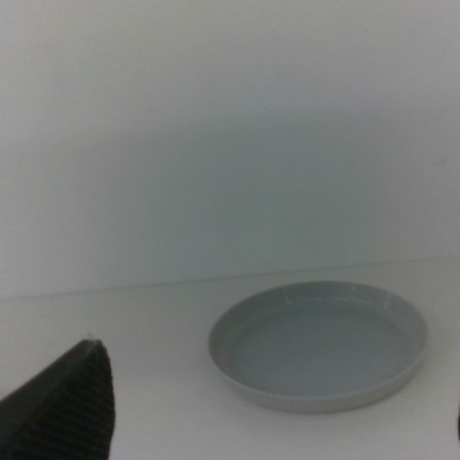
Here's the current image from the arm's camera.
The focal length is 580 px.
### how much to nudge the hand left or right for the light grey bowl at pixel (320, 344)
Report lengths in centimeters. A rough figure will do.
Maybe 5 cm to the right.

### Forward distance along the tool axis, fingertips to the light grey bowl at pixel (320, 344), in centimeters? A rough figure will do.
34 cm from the fingertips.

